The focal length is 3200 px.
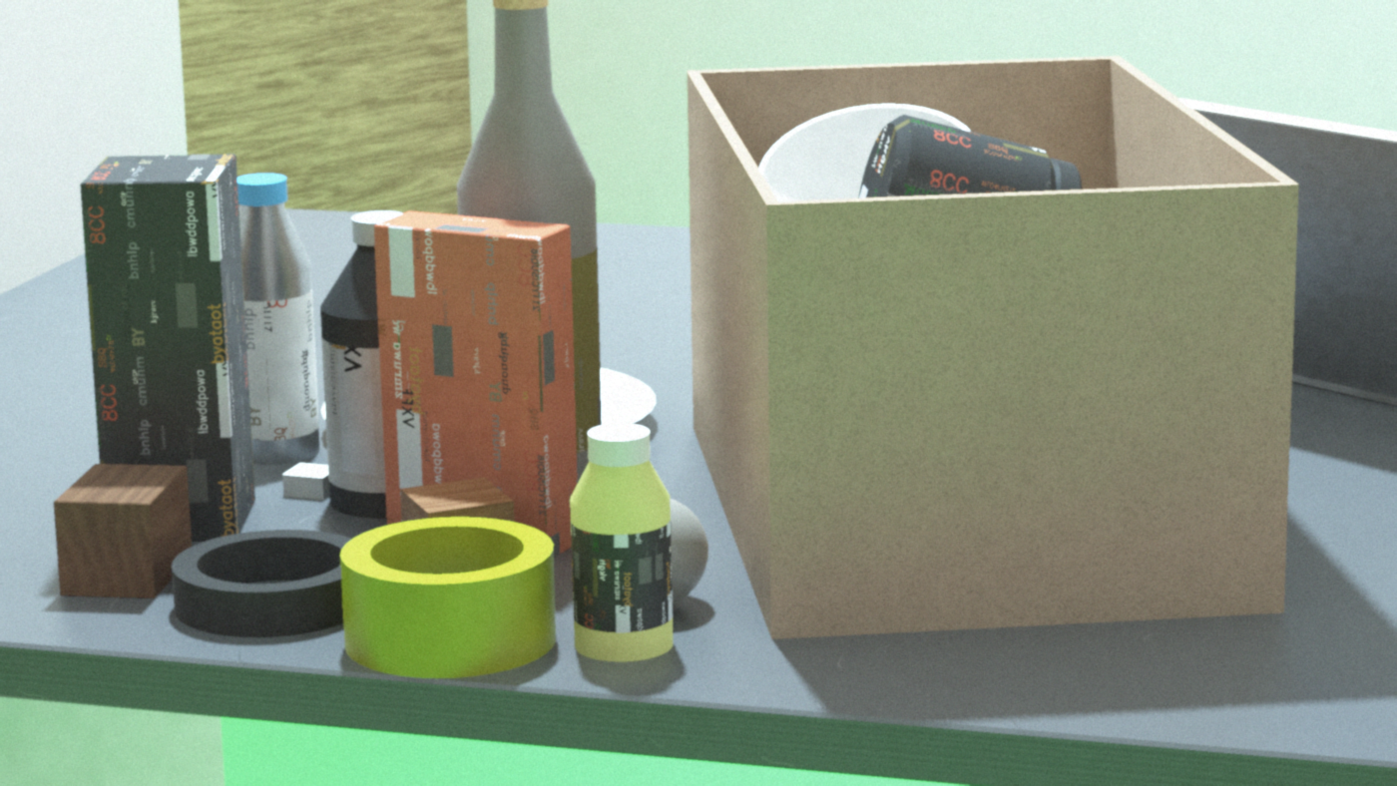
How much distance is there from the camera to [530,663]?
5.120ft

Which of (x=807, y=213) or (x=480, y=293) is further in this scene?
(x=480, y=293)

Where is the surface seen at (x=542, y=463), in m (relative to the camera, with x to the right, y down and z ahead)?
(-0.083, 0.037, 1.695)

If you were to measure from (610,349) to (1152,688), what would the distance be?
703 millimetres

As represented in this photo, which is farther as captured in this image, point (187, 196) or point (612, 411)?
point (612, 411)

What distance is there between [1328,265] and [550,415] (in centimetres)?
51.6

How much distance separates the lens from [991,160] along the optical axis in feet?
5.579

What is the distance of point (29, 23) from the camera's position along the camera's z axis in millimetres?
2338

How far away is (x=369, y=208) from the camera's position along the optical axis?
595.1 centimetres

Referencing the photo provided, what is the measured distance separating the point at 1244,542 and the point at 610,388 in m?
0.520

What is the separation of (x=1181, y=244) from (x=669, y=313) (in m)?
0.721

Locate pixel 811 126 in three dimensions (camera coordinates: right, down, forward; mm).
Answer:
(66, -155, 1855)

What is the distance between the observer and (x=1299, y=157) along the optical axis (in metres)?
1.864

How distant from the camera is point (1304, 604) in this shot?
1.625 metres

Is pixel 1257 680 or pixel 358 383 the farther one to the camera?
pixel 358 383

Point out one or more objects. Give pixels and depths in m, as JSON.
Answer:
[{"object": "block", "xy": [122, 530], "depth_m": 1.654}, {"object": "bottle", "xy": [621, 550], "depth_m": 1.546}]

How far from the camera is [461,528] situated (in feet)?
5.305

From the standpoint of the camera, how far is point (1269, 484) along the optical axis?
5.231 feet
